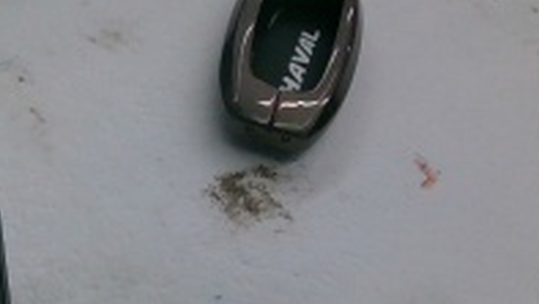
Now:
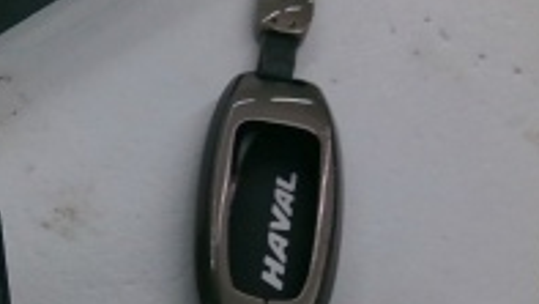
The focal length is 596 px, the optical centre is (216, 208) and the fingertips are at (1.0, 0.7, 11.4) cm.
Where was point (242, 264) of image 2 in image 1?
[262, 72]
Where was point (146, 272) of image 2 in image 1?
[176, 83]
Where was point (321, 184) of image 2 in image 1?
[339, 26]
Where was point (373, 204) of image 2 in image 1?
[388, 74]
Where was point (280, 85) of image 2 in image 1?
out of view
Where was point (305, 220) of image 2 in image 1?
[323, 54]
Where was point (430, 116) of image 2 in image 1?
[449, 26]
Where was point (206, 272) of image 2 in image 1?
[228, 64]
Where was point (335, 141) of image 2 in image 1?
[358, 11]
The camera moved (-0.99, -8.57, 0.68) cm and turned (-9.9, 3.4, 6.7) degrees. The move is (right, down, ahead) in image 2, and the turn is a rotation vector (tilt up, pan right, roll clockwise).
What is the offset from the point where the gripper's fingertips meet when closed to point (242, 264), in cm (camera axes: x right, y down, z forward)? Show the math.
Same point in image 1: (262, 72)
Lens distortion: small
Corrected for the turn = (262, 72) rotated by (9.9, -3.4, -6.7) degrees = (205, -44)
Parallax in y = -44 - 264 = -308 px
Pixels from centre = -44 - 208 = -252 px
Depth = (focal length * move down - pixels from centre * move ahead) / parallax = (596 * (-8.57) - (-252) * 0.68) / (-308) = (-5107.72 - (-171.36)) / (-308) = -4936.36 / (-308) = 16.0 cm
Right of the camera = (x - centre x) * depth / focal length = (242 - 216) * 16.0 / 596 = 0.7 cm
Down from the camera = (y - centre y) * depth / focal length = (264 - 208) * 16.0 / 596 = 1.5 cm
From the fingertips = (right, down, depth) - fingertips = (0.7, 1.5, 16.0) - (1.0, 0.7, 11.4) = (-0.3, 0.8, 4.6) cm
Would closing now pinch that exact spot? no
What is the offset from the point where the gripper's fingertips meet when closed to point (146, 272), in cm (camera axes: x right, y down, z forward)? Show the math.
Same point in image 1: (176, 83)
Lens distortion: small
Corrected for the turn = (176, 83) rotated by (9.9, -3.4, -6.7) degrees = (116, -23)
Parallax in y = -23 - 272 = -295 px
Pixels from centre = -23 - 208 = -231 px
Depth = (focal length * move down - pixels from centre * move ahead) / parallax = (596 * (-8.57) - (-231) * 0.68) / (-295) = (-5107.72 - (-157.08)) / (-295) = -4950.64 / (-295) = 16.8 cm
Right of the camera = (x - centre x) * depth / focal length = (146 - 216) * 16.8 / 596 = -2.0 cm
Down from the camera = (y - centre y) * depth / focal length = (272 - 208) * 16.8 / 596 = 1.8 cm
From the fingertips = (right, down, depth) - fingertips = (-2.0, 1.8, 16.8) - (1.0, 0.7, 11.4) = (-3.0, 1.1, 5.4) cm
Would closing now pinch that exact spot? no
